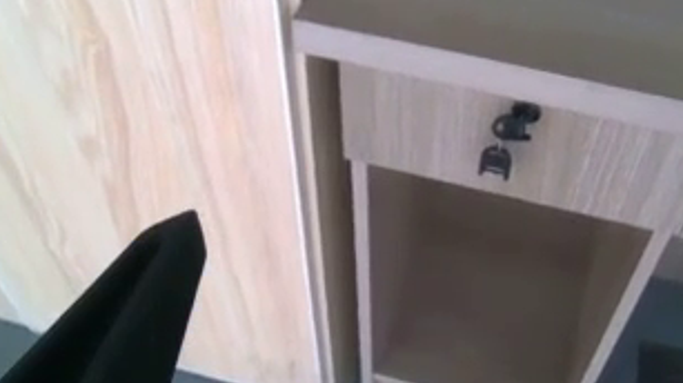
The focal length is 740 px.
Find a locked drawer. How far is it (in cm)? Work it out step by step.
Pixel: (597, 168)
Opposite edges: (343, 111), (680, 185)
Size in the image = √((680 - 343)² + (185 - 111)²) = 345 px
Real size ≈ 26.0 cm
Distance = focal length · real size / size in the image = 740 · 26.0 / 345 = 55.8 cm
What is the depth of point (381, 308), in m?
0.88
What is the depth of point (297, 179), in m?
0.62
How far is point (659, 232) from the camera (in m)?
0.59
